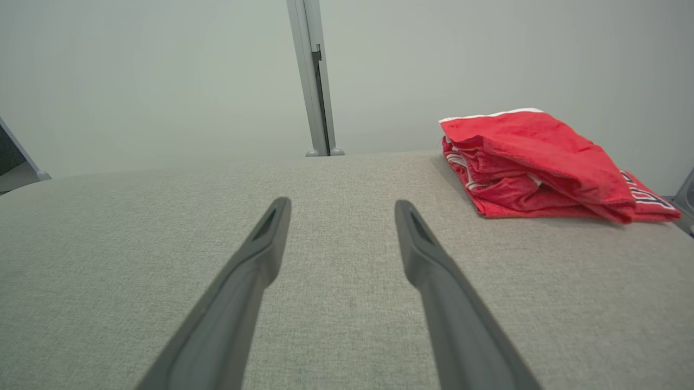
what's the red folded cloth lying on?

a light grey fabric-like surface

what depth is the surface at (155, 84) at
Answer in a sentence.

Relative to the camera, the surface at (155, 84) sits at a depth of 67.8 cm.

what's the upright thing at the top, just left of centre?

a silver-grey metal post

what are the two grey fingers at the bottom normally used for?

They are used to grip and pick up objects.

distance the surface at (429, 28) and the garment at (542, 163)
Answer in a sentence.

From the surface at (429, 28) to the garment at (542, 163) it is 45.6 cm.

